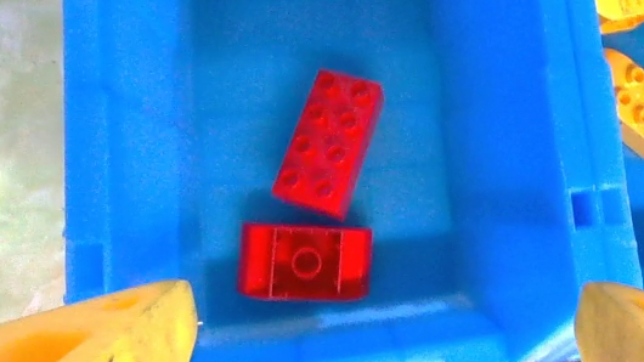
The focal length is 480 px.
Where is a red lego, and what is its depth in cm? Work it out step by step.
Pixel: (328, 145)
Edge pixels: (307, 206), (350, 76)
Size in the image = √((350 − 307)² + (206 − 76)²) = 137 px
Real size ≈ 6.3 cm
Depth = focal length × real size / size in the image = 480 × 6.3 / 137 = 22.1 cm
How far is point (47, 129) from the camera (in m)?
0.227
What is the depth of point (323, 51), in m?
0.252
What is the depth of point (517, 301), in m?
0.185
